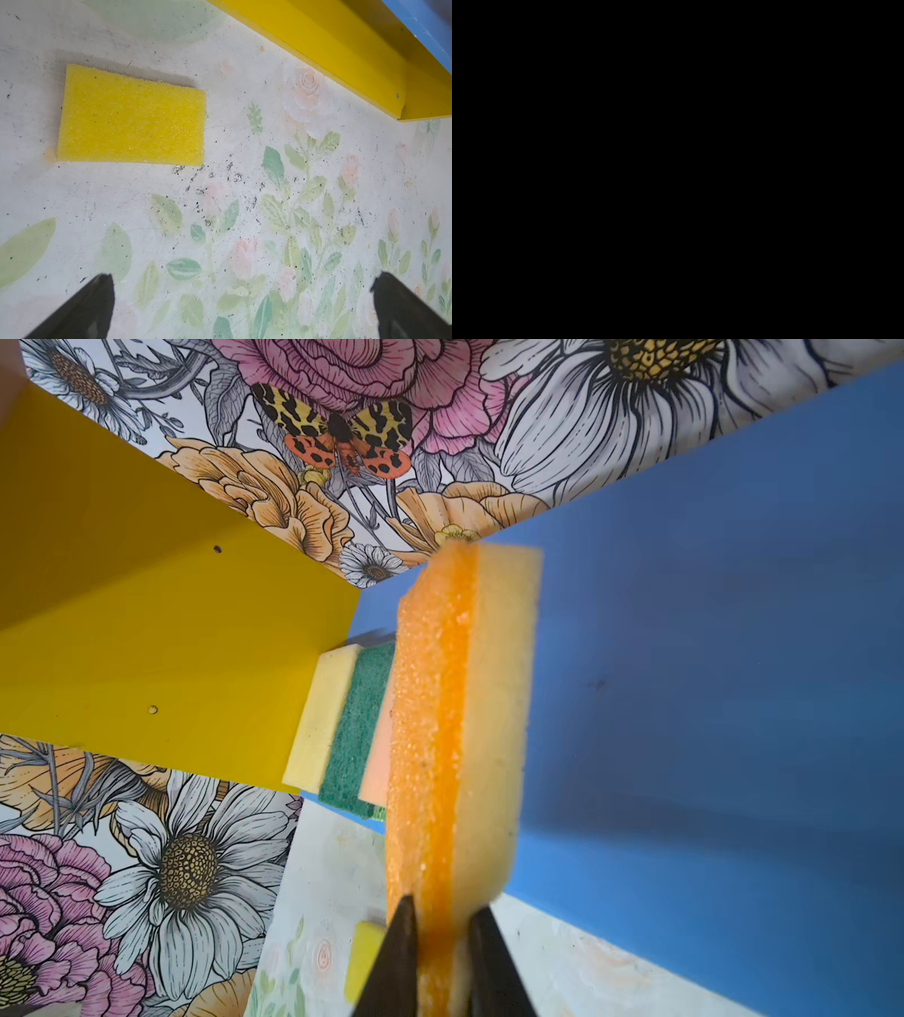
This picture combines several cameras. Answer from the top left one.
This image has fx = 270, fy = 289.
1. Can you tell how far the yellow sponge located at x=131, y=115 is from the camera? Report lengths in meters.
Roughly 0.222 m.
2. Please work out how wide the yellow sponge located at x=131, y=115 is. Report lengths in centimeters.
Maybe 6.5 cm.
